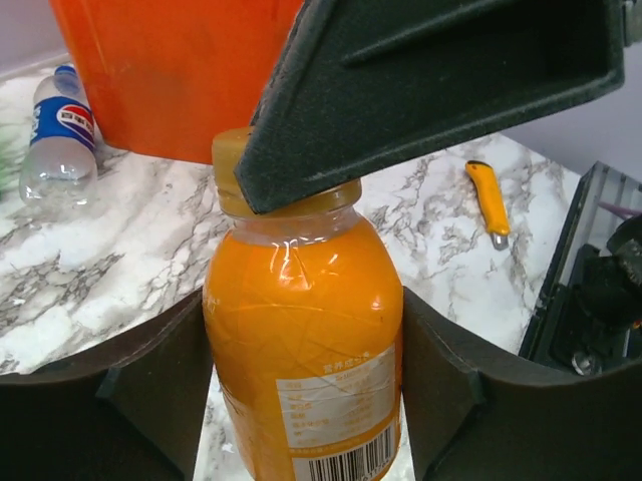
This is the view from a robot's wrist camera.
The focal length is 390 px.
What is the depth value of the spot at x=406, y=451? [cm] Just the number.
32.7

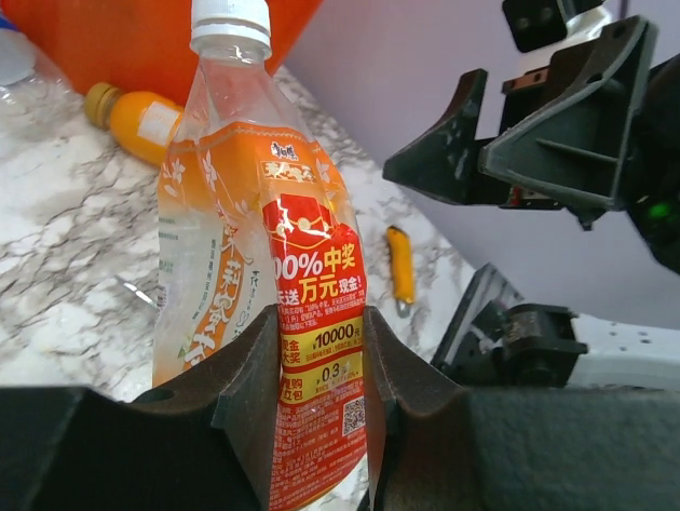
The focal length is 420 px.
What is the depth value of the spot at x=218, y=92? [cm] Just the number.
15.3

